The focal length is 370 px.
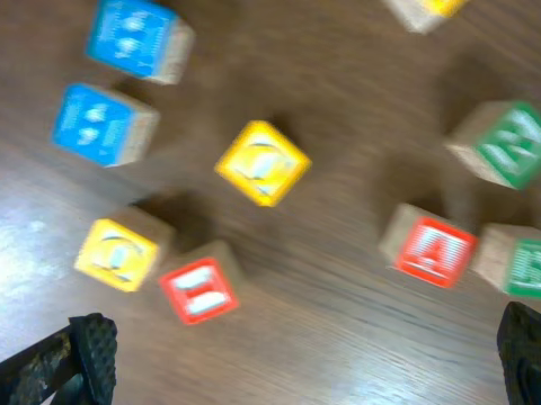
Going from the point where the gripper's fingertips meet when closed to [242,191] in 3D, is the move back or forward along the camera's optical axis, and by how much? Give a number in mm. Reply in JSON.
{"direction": "forward", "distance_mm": 113}

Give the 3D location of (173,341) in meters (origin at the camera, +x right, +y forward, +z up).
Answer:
(-0.060, 0.231, -0.087)

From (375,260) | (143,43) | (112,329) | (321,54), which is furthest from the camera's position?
(375,260)

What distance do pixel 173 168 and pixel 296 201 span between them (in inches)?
2.82

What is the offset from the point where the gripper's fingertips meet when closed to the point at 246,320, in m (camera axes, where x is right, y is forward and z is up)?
(-0.020, 0.130, -0.038)

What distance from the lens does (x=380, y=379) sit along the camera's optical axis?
0.227 metres

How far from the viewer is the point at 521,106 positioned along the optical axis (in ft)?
0.518

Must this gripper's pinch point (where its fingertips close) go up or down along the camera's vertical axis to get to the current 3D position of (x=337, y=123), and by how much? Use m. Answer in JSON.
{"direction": "up", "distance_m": 0.077}

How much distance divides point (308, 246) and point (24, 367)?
158 millimetres

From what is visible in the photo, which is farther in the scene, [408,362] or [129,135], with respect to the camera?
[408,362]

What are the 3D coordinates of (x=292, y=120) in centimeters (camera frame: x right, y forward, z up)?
(1.2, 19.7, 4.4)

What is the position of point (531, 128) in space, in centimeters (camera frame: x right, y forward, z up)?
(12.0, 15.9, 3.4)

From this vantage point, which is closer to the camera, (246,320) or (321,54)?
(321,54)

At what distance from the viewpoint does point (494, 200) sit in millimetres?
197

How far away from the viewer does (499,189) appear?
0.196 meters

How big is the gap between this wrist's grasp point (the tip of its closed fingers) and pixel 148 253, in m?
0.113

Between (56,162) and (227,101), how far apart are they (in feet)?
0.335

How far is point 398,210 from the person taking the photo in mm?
203

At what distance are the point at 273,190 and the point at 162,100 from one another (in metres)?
0.081

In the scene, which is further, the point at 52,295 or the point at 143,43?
the point at 52,295

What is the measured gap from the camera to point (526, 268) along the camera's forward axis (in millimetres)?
173

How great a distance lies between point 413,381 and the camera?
22.5 centimetres

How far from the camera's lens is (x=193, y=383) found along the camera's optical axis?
23.7 centimetres

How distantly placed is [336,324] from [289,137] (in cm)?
11.6

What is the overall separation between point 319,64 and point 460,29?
74mm

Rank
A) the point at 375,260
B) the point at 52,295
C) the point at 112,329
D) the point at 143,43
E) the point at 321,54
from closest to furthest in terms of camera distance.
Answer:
1. the point at 112,329
2. the point at 143,43
3. the point at 321,54
4. the point at 375,260
5. the point at 52,295

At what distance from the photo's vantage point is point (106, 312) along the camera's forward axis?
23.0 cm
